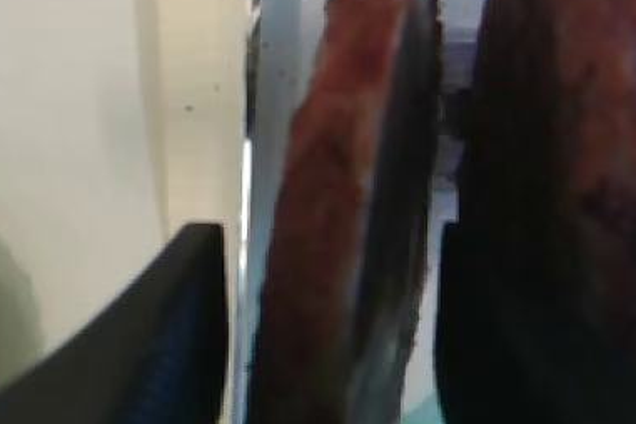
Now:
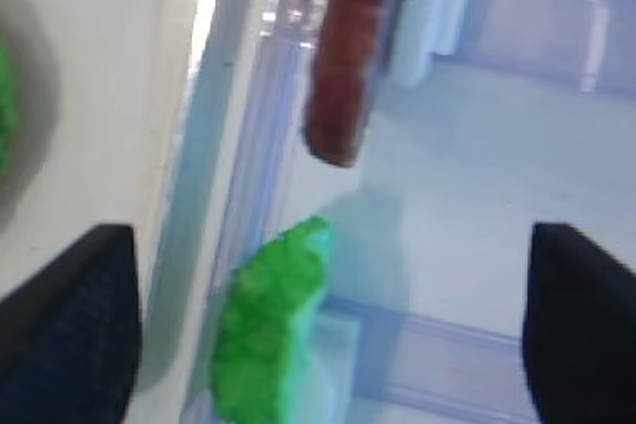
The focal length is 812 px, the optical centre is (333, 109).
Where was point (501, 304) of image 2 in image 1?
out of view
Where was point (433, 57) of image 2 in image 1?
hidden
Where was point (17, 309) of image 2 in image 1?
on the gripper
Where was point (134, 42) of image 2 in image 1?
[135, 225]
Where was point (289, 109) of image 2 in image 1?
hidden
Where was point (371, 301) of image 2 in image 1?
out of view
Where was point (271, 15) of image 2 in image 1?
hidden
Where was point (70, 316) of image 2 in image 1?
on the gripper
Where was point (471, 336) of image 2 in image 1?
out of view
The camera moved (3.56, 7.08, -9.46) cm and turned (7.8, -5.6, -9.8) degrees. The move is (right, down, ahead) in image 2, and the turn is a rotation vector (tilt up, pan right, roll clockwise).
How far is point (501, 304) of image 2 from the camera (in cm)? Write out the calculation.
In image 1: out of view, so can't triangulate
Depth by eye ≈ 29.0 cm
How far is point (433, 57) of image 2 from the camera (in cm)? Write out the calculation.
In image 1: hidden, so can't triangulate
Depth by eye ≈ 27.8 cm
